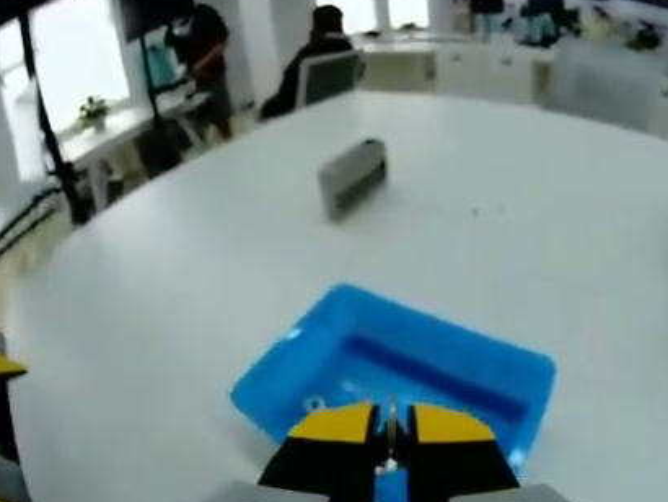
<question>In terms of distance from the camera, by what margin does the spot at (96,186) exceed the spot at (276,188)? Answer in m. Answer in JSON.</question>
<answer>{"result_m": 1.059}</answer>
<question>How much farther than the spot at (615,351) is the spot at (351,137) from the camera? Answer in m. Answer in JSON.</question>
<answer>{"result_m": 0.485}</answer>
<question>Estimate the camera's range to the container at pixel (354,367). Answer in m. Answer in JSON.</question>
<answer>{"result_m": 0.258}</answer>
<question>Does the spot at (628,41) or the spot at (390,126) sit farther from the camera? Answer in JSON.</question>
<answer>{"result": "spot at (628,41)"}</answer>
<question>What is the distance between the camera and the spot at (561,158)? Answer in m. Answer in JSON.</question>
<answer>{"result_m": 0.480}</answer>
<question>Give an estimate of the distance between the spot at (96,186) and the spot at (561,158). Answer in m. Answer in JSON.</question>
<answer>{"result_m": 2.095}</answer>
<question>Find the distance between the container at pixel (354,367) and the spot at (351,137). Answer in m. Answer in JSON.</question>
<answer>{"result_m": 0.541}</answer>
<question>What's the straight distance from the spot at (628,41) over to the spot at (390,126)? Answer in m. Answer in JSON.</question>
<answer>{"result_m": 4.995}</answer>
